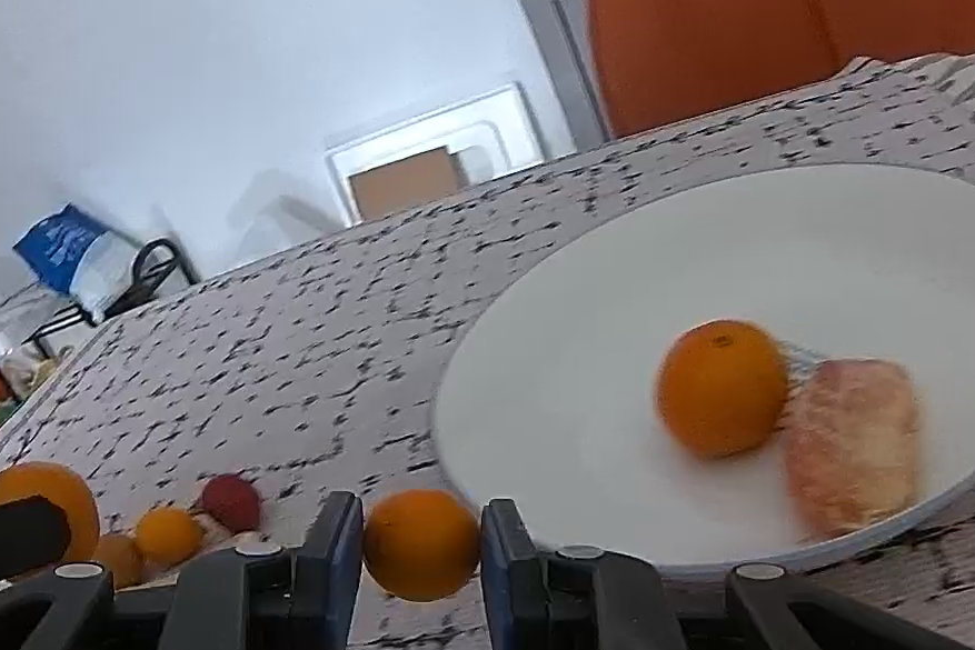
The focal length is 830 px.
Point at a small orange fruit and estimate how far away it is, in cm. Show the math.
Location: (722, 381)
Edges: (701, 325), (743, 452)
Apparent span = sqrt((743 - 701)**2 + (452 - 325)**2) = 134 px
True span ~ 3.9 cm
Distance = focal length * true span / apparent span = 830 * 3.9 / 134 = 24.2 cm
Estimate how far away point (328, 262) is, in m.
0.542
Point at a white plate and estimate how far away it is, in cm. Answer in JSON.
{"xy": [925, 271], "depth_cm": 24.6}
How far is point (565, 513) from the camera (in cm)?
23.1
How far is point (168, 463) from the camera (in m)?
0.378
